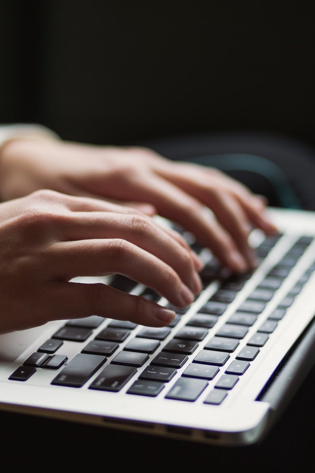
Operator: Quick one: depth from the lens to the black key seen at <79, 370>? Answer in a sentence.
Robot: The estimated depth of the black key seen at <79, 370> from the camera is 395 mm.
